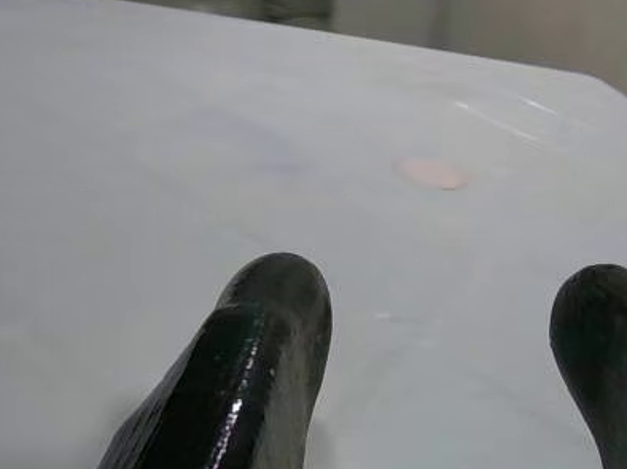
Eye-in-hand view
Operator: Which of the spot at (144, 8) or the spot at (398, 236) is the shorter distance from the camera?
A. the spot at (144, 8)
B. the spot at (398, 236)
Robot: B. the spot at (398, 236)
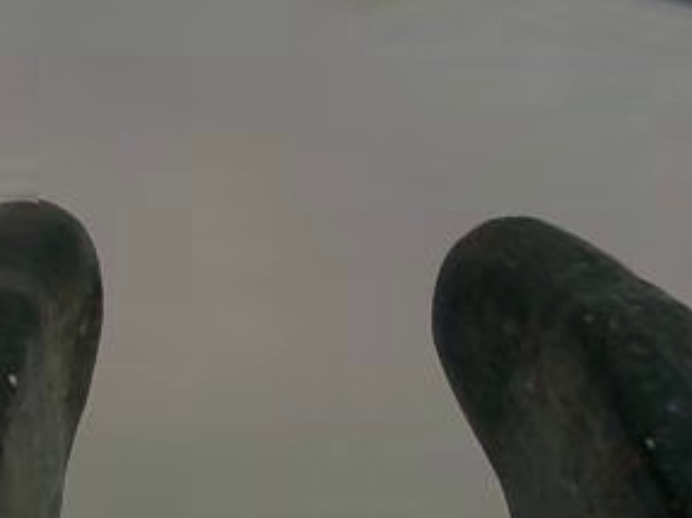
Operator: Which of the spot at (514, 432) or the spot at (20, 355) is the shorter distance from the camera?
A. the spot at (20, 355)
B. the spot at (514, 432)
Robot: A. the spot at (20, 355)
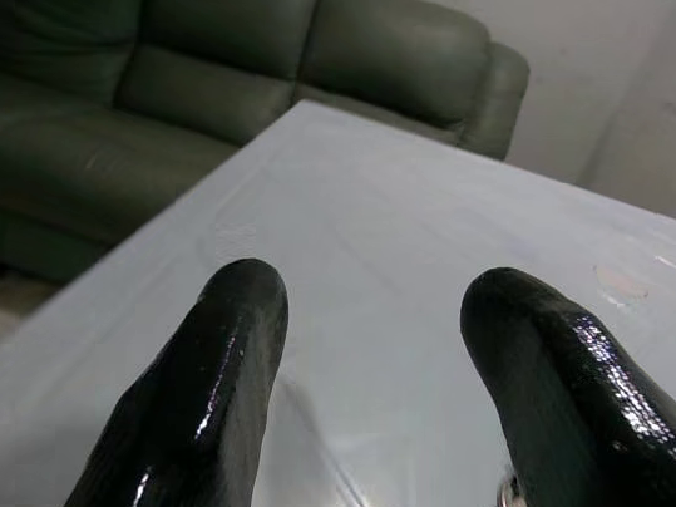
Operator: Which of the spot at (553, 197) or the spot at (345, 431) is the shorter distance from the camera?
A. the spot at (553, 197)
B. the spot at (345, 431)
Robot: B. the spot at (345, 431)
